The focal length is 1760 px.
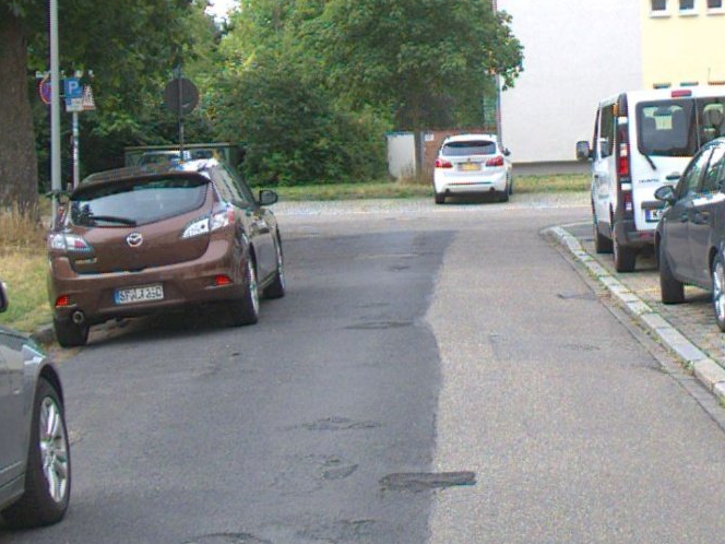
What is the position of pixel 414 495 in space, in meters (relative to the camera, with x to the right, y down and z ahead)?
(0.23, 0.92, 7.72)

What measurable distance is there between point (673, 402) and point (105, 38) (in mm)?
17104

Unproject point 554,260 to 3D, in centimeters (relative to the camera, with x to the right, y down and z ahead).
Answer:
(239, -13, 2193)

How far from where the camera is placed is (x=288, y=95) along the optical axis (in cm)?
5590

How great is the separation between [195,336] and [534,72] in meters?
43.7

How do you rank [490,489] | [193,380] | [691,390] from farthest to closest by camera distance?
[193,380] > [691,390] > [490,489]

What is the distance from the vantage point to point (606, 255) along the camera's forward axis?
22686 mm

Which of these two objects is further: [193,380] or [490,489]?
[193,380]

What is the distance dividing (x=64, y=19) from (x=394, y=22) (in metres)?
21.1

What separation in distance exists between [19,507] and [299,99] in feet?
158

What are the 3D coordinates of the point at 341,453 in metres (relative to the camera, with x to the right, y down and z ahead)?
(-0.10, 0.86, 8.91)

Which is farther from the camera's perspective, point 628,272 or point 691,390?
point 628,272

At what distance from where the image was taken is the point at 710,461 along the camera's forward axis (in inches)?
335

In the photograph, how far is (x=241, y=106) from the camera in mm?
55355

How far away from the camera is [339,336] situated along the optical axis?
1395cm

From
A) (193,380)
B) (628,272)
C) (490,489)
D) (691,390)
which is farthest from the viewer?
(628,272)

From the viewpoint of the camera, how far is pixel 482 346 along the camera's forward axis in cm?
1293

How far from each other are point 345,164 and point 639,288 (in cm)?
3880

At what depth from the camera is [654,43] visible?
2239 inches

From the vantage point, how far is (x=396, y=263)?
22368mm

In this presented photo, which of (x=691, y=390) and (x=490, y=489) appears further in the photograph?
(x=691, y=390)

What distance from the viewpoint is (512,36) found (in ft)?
188

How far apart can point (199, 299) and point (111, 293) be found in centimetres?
74
